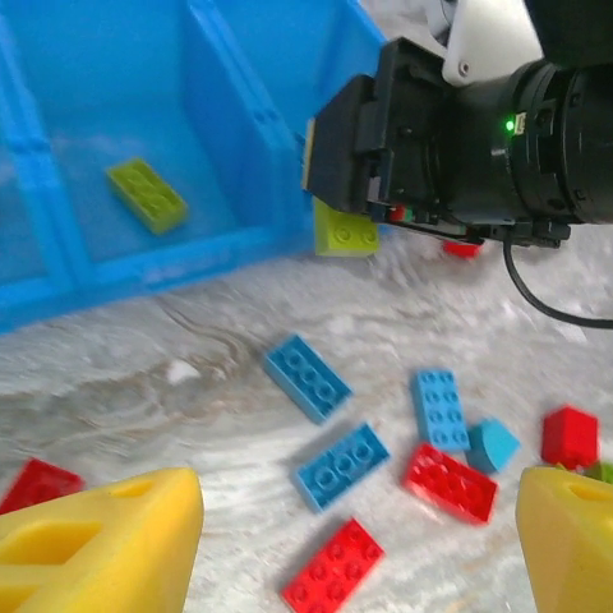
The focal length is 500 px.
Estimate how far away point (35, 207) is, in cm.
28.3
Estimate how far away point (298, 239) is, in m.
0.395
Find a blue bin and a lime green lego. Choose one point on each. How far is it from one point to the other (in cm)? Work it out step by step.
Blue bin: pixel (58, 90), depth ≈ 42.8 cm
Lime green lego: pixel (151, 198), depth ≈ 40.2 cm
Difference across the image ≈ 13.6 cm
Depth difference = 42.8 - 40.2 = 2.6 cm
Total distance = sqrt(difference across the image^2 + depth difference^2) = sqrt(13.6^2 + 2.6^2) = 13.8 cm
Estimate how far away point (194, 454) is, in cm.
33.9
